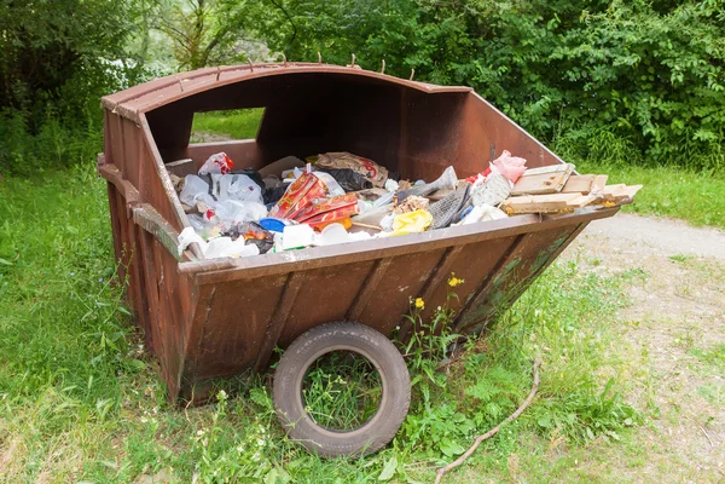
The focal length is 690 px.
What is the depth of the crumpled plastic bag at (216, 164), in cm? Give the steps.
Edges: (199, 168), (233, 167)
Real span ≈ 24.7 cm
Apparent span = sqrt((233 - 199)^2 + (168 - 167)^2) = 34 px
Depth = focal length * real span / apparent span = 690 * 24.7 / 34 = 501.3 cm
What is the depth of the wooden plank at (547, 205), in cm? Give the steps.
Edges: (501, 205), (580, 202)
Real span ≈ 36.3 cm
Apparent span = sqrt((580 - 501)^2 + (205 - 202)^2) = 79 px
Depth = focal length * real span / apparent span = 690 * 36.3 / 79 = 317.1 cm
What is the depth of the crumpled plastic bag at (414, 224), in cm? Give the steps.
Edges: (392, 224), (432, 219)
Real span ≈ 21.2 cm
Apparent span = sqrt((432 - 392)^2 + (224 - 219)^2) = 40 px
Depth = focal length * real span / apparent span = 690 * 21.2 / 40 = 365.7 cm
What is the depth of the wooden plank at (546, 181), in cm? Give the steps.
Edges: (511, 193), (574, 165)
Real span ≈ 34.9 cm
Apparent span = sqrt((574 - 511)^2 + (193 - 165)^2) = 69 px
Depth = focal length * real span / apparent span = 690 * 34.9 / 69 = 349.0 cm
